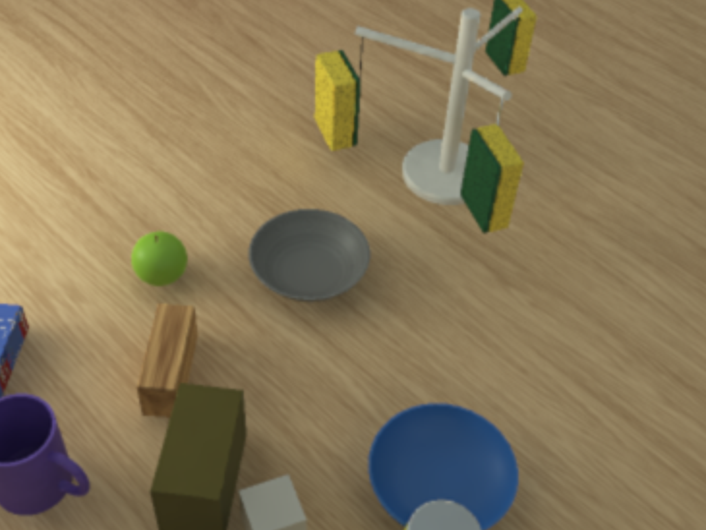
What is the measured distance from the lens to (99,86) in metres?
1.353

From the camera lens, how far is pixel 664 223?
4.010ft

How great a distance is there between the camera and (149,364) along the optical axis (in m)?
0.983

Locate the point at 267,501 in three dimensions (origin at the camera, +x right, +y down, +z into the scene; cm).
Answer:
(-7.8, 21.8, 89.5)

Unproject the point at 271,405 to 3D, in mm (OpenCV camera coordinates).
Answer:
(-85, 147, 1021)

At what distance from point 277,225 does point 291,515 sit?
0.383 metres

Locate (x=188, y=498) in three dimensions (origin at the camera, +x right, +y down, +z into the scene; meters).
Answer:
(-0.145, 0.206, 0.861)

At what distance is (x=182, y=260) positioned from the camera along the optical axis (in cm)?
109.6

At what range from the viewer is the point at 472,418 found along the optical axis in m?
0.984

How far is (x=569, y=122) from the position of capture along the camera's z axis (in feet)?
4.408

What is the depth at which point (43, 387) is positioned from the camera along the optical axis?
102.2 cm

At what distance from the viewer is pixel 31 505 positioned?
91.6 centimetres

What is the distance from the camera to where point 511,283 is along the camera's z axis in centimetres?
114.6
